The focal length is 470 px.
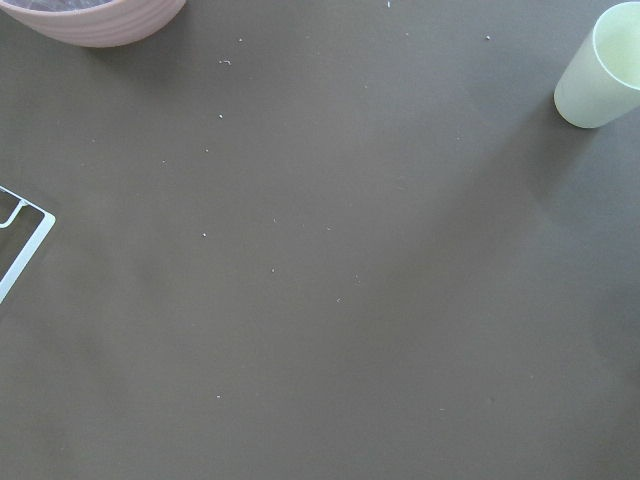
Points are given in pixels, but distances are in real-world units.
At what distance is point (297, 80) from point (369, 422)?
302 millimetres

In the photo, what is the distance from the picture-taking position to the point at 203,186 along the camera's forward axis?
0.404 m

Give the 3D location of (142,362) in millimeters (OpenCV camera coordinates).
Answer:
(-142, 95, 371)

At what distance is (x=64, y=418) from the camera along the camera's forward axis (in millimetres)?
361

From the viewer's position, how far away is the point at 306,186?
40.4 centimetres

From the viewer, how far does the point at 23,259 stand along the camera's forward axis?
1.269ft

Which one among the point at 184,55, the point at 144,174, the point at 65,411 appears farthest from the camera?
the point at 184,55

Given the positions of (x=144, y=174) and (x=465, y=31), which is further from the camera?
(x=465, y=31)

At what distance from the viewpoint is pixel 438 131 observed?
41.7 centimetres

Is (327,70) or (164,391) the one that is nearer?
(164,391)

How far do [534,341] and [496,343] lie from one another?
3.1 centimetres

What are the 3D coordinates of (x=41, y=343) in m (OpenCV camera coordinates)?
(-0.224, 0.081, 0.373)

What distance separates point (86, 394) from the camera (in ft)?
1.197

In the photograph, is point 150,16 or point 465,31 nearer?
point 150,16

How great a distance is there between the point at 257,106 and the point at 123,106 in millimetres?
121

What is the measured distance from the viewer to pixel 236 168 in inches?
16.04

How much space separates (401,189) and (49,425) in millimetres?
341

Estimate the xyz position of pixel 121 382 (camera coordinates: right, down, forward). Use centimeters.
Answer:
(-15.7, 11.0, 36.7)

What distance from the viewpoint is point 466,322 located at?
0.380 m

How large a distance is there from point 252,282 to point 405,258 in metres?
0.129

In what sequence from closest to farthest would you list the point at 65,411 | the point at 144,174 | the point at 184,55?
the point at 65,411
the point at 144,174
the point at 184,55

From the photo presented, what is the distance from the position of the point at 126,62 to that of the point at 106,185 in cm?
12.0

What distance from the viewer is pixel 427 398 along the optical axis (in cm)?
36.7
